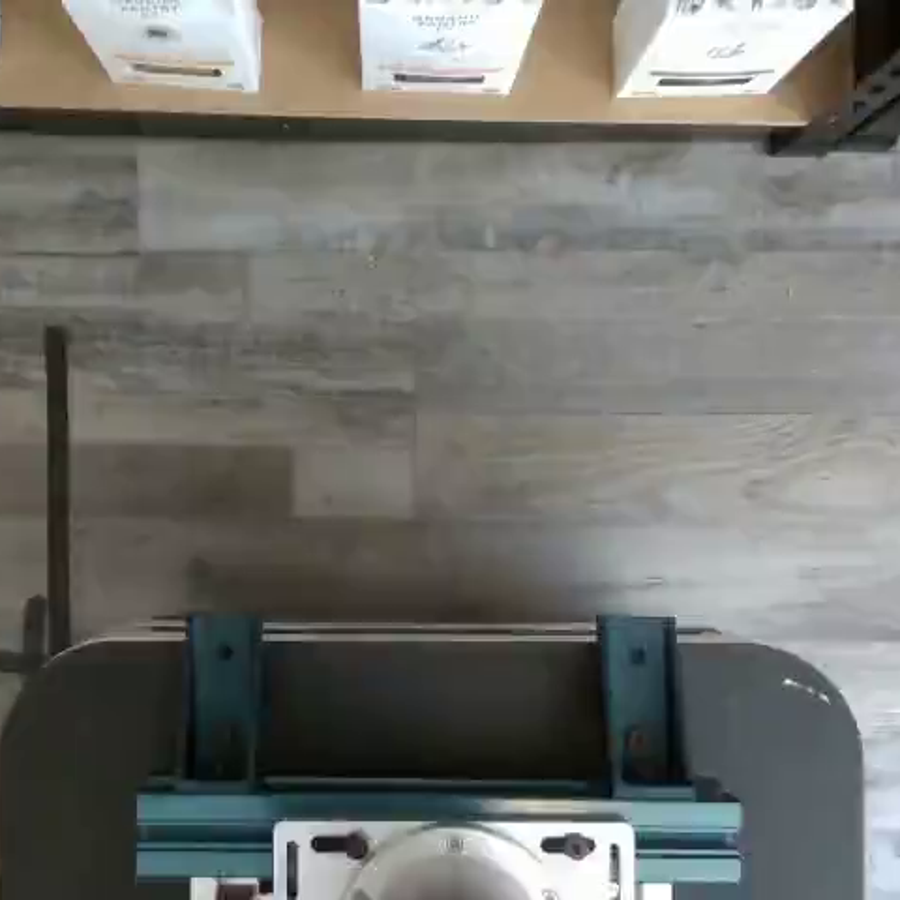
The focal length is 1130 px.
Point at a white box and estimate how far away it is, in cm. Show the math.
Pixel: (679, 47)
Opposite edges: (614, 48), (810, 48)
Size in pixels = 810 - 614 = 196 px
True size ~ 14.7 cm
Distance = focal length * true size / size in pixels = 1130 * 14.7 / 196 = 84.8 cm
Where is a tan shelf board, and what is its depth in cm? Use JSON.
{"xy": [45, 70], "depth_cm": 92.7}
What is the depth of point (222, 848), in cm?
59.5
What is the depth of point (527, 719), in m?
0.672
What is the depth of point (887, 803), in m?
0.971
